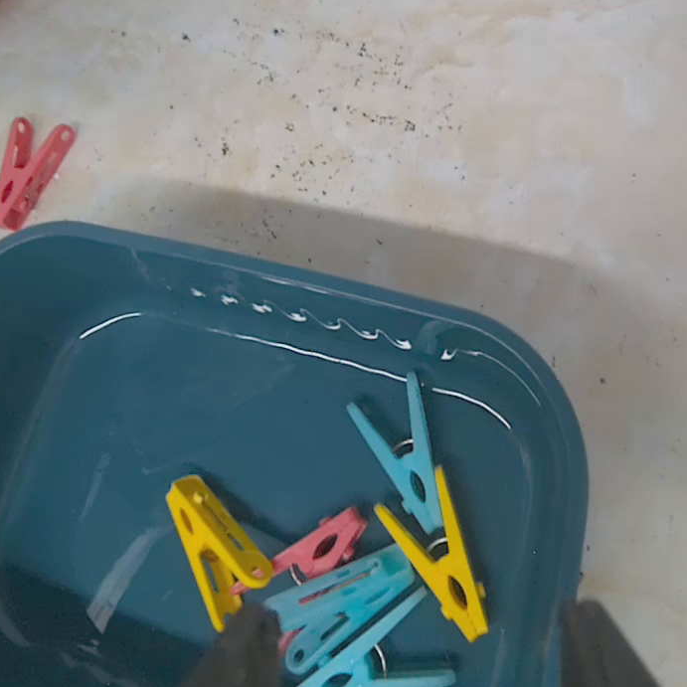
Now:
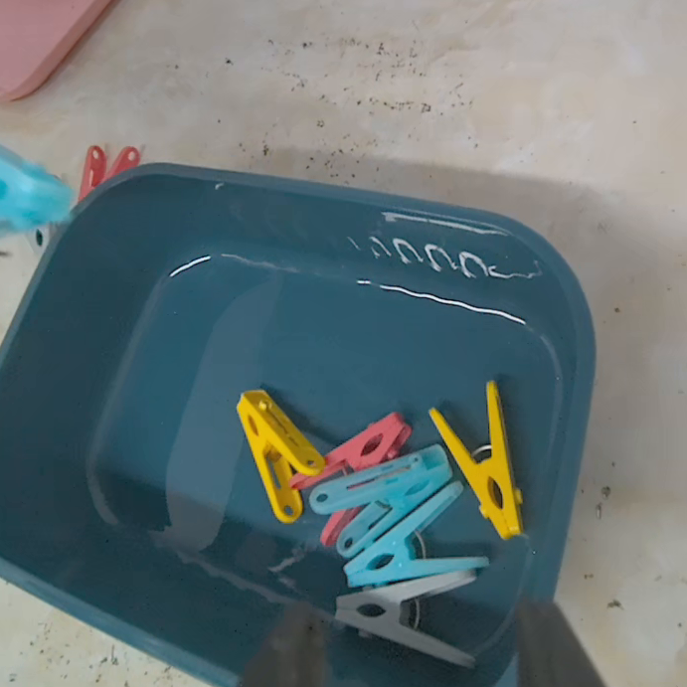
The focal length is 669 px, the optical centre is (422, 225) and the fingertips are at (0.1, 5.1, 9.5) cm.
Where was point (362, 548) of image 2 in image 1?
[315, 664]
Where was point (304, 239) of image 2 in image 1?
[246, 306]
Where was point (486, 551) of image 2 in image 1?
[452, 662]
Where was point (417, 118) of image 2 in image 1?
[399, 137]
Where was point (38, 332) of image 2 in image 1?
out of view
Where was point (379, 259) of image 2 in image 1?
[332, 332]
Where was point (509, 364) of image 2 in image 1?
[479, 447]
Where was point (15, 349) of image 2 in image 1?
out of view
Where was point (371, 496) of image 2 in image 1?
[326, 609]
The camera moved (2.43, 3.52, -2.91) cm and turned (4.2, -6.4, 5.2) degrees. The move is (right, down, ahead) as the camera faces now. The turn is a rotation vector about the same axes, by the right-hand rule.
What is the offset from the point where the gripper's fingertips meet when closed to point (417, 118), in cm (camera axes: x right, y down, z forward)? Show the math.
In image 1: (399, 137)
Lens distortion: small
Without the rotation = (399, 137) rotated by (-4.2, 6.4, -5.2) degrees = (468, 185)
Shift in y = 185 - 118 = 67 px
Pixels from centre = 185 - 225 = -40 px
Depth = (focal length · move down - pixels from centre · move ahead) / shift = (669 · 3.52 - (-40) · (-2.91)) / 67 = (2354.88 - 116.4) / 67 = 2238.48 / 67 = 33.4 cm
Right of the camera ≈ -0.3 cm
Down from the camera ≈ -5.0 cm
Offset = (right, down, depth) - fingertips = (-0.3, -5.0, 33.4) - (0.1, 5.1, 9.5) = (-0.4, -10.1, 23.9) cm
Is that point where the fingertips would close? no
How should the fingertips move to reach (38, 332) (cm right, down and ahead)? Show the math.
In image 1: out of view, so can't triangulate
Depth ≈ 29.2 cm
Right of the camera ≈ -16.8 cm
Down from the camera ≈ 4.3 cm
Offset = (right, down, depth) - fingertips = (-16.8, 4.3, 29.2) - (0.1, 5.1, 9.5) = (-16.9, -0.8, 19.7) cm
Is that point where the fingertips would close? no
